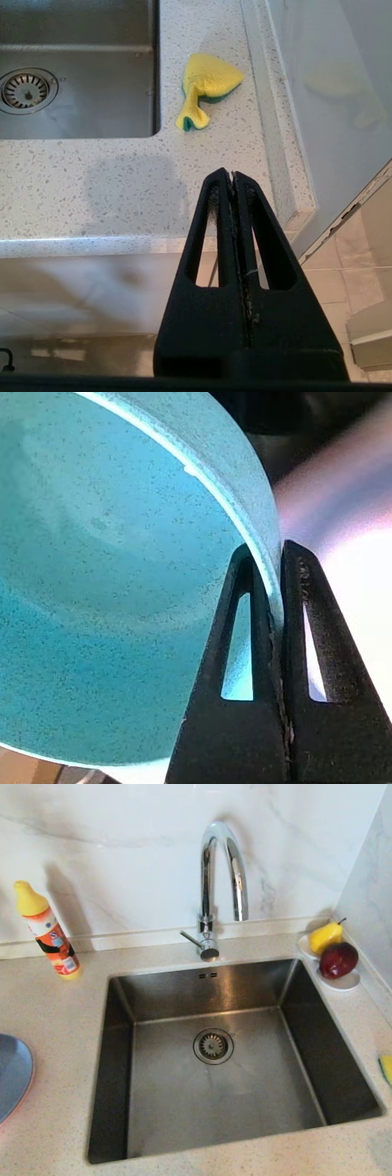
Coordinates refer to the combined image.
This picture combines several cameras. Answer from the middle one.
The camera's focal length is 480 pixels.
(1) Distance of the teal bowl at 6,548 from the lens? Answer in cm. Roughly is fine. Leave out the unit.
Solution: 20
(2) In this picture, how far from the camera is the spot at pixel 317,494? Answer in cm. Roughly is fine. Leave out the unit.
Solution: 22
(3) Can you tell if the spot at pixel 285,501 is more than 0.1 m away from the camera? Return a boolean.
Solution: True
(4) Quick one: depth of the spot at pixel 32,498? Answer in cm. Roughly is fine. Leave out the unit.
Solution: 19
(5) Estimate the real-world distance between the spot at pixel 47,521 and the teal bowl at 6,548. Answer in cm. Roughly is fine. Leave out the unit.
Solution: 2
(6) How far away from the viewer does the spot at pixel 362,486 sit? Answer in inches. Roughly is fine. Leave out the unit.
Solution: 9
